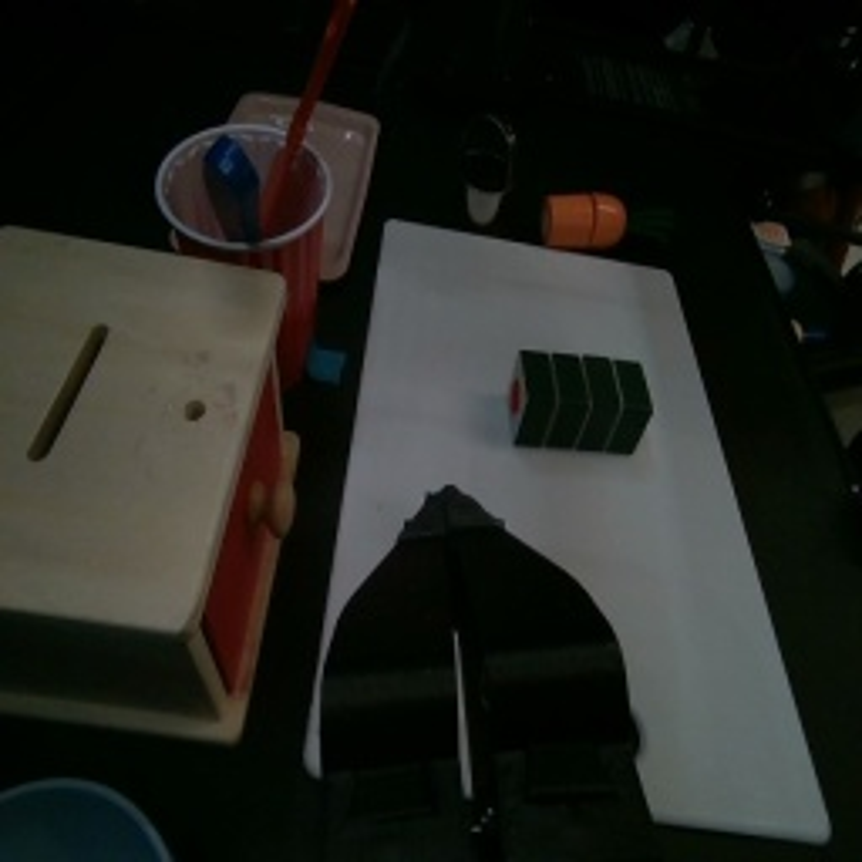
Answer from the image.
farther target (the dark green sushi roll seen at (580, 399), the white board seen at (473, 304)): the white board
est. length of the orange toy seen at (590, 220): 0.08 m
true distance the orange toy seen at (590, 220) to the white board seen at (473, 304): 0.14 m
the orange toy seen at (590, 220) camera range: 0.49 m
